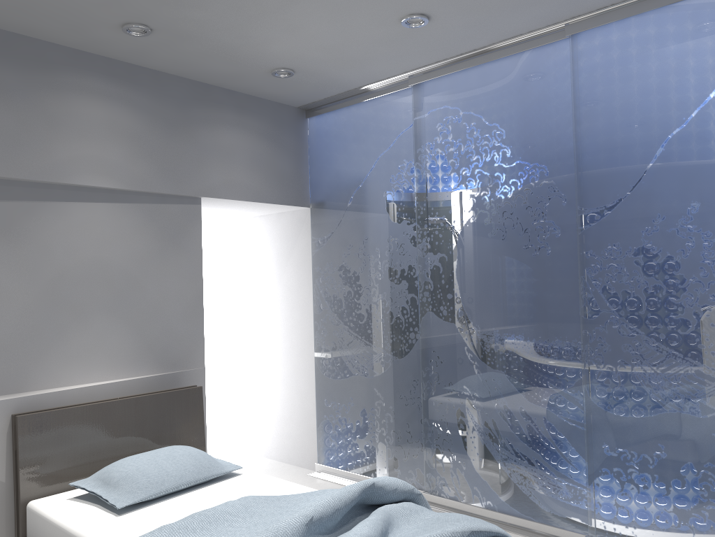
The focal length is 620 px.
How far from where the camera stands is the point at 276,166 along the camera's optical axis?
4483mm

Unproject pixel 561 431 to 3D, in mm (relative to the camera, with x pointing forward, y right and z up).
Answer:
(3306, 1091, -867)

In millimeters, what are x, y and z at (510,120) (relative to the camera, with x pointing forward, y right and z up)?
(3509, 869, 837)

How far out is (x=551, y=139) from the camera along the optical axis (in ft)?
11.0

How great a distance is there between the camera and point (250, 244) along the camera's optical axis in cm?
524

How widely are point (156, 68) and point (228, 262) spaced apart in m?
2.06

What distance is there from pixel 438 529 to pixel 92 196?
258 centimetres

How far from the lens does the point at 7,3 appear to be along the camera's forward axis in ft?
9.37

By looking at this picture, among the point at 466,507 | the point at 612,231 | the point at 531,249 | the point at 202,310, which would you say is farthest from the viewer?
the point at 202,310

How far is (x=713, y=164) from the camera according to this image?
9.15ft

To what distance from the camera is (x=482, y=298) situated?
3.64 m

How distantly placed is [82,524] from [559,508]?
2361 millimetres

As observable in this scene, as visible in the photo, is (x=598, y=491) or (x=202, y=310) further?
(x=202, y=310)

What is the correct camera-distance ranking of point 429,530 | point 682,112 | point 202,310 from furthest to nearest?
point 202,310, point 682,112, point 429,530

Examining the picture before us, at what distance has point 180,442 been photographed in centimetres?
359

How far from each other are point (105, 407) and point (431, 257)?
6.77ft

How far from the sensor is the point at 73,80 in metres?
3.40

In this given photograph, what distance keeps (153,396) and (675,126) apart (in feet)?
9.97

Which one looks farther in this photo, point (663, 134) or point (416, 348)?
point (416, 348)

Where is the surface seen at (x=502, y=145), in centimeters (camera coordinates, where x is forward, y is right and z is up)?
(355, 83, 70)

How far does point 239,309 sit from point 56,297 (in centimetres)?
210

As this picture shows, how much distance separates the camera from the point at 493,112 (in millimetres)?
3587

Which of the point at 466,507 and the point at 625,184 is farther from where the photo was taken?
the point at 466,507
